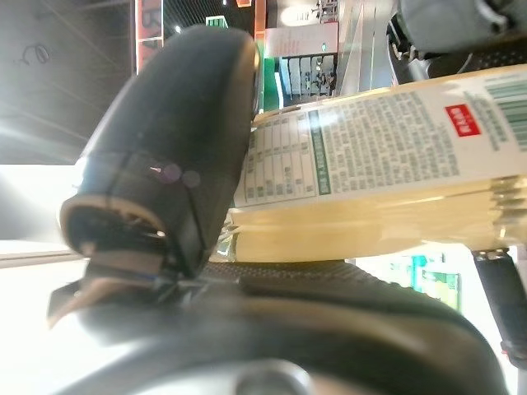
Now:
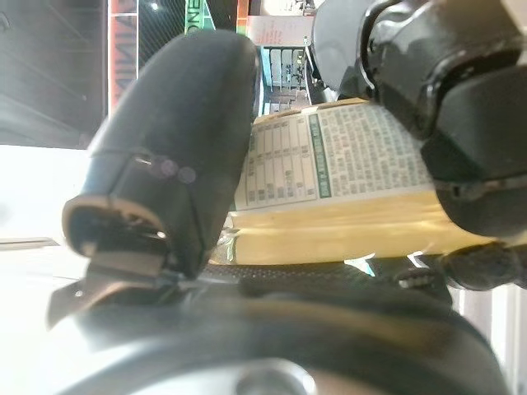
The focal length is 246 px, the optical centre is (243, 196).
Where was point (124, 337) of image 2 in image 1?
on the gripper
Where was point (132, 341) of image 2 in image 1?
on the gripper
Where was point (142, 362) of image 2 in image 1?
on the gripper
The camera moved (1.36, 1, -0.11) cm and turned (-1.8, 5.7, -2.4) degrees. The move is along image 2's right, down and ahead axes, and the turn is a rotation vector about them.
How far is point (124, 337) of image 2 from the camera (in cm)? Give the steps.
Same point in image 1: it moves with the camera, so can't triangulate
Depth by eye ~ 4.7 cm
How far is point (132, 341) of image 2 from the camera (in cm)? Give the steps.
Same point in image 1: it moves with the camera, so can't triangulate
Depth by eye ~ 4.6 cm
